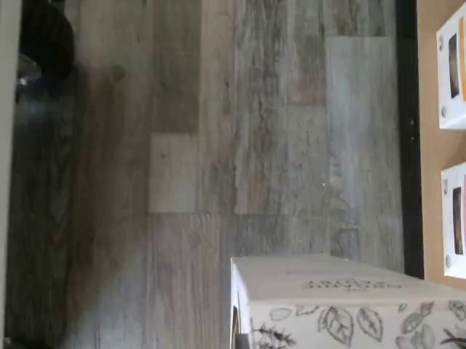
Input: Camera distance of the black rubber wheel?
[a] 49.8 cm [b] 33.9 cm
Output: a
